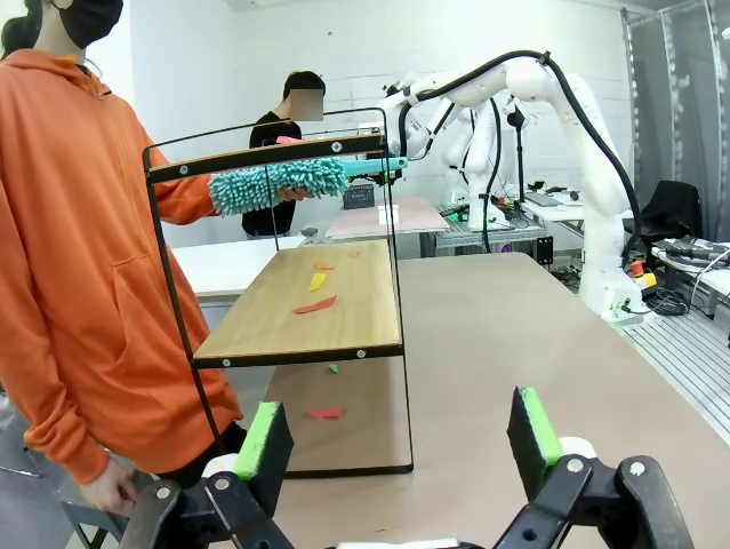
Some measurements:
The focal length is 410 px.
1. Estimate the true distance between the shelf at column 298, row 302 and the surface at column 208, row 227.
The distance is about 234 centimeters.
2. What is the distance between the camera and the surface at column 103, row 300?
About 43 centimeters.
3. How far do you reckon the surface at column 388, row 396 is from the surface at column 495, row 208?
183 centimeters or so.
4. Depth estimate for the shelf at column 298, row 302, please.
Roughly 48 centimeters from the viewpoint.
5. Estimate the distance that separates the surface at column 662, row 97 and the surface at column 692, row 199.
Roughly 156 centimeters.
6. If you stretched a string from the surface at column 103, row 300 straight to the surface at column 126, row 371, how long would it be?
Approximately 10 centimeters.
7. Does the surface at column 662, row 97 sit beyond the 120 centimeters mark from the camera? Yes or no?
yes
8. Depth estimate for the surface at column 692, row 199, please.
Somewhere near 208 centimeters.
